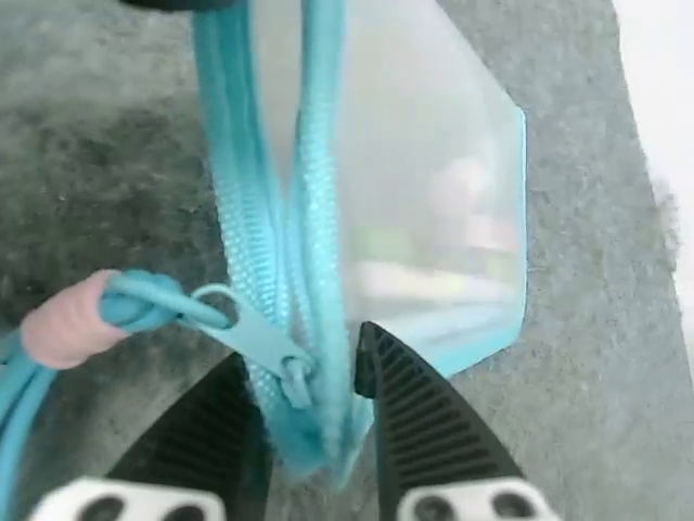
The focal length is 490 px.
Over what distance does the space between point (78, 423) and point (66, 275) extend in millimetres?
46

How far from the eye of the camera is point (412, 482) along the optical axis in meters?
0.08

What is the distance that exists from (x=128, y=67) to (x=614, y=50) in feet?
1.20

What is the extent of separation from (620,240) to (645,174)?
0.08 meters

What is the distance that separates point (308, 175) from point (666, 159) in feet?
1.26

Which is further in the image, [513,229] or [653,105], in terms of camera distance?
[653,105]

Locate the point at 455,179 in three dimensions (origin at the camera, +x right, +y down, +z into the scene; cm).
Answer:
(4.9, -4.1, 24.5)

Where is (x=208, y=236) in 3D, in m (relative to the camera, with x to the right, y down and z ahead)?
(-0.054, -0.009, 0.179)

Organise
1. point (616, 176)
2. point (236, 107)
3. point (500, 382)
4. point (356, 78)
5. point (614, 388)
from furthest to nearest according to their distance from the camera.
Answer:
point (616, 176) > point (614, 388) > point (500, 382) > point (356, 78) > point (236, 107)

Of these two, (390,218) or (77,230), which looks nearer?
(77,230)

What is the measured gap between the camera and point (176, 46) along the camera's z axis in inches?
7.13

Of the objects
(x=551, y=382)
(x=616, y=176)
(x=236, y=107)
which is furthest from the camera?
(x=616, y=176)

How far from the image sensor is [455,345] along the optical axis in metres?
0.23

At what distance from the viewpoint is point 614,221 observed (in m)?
0.36

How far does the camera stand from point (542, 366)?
28.4 centimetres

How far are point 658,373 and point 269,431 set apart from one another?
1.218 feet

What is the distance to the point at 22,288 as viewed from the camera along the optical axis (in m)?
0.15

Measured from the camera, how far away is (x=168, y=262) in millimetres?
170

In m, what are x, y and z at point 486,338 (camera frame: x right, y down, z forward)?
(0.066, 0.039, 0.250)

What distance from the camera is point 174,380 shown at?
16.6 cm

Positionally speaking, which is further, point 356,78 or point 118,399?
point 356,78

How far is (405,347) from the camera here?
0.390 ft

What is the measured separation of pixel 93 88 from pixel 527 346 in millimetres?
241
